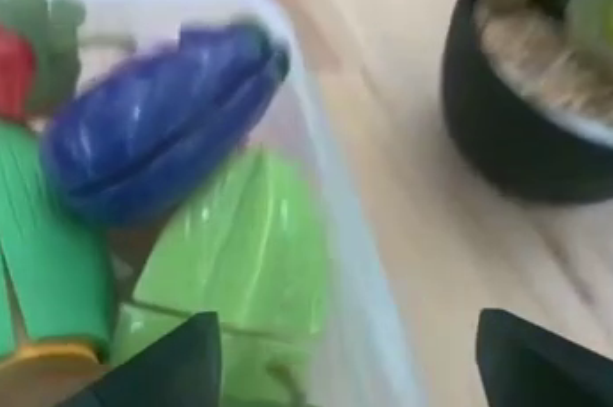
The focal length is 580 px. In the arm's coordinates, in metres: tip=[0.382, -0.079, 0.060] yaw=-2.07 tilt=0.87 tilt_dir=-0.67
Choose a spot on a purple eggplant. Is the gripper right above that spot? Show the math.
Purple eggplant: pixel (162, 114)
Going straight down, the gripper lands at: (314, 376)
Error right in the image ≈ -0.041 m
Error up in the image ≈ 0.050 m
Image right, in the arm's axes = (cos(yaw), sin(yaw)) = (cos(-2.07), sin(-2.07)) = (-0.479, -0.878)
Image up, in the arm's axes = (-sin(yaw), cos(yaw)) = (0.878, -0.479)
Move = error right × image right + error up × image up = -0.041 × (-0.479, -0.878) + 0.050 × (0.878, -0.479) = (0.064, 0.012) m
New position = tip + move = (0.382, -0.079) + (0.064, 0.012) = (0.446, -0.067) m
Length of the move = √(0.064² + 0.012²) = 0.065 m
Lined up (within 0.02 m)? 0.065 ≥ 0.02, so no
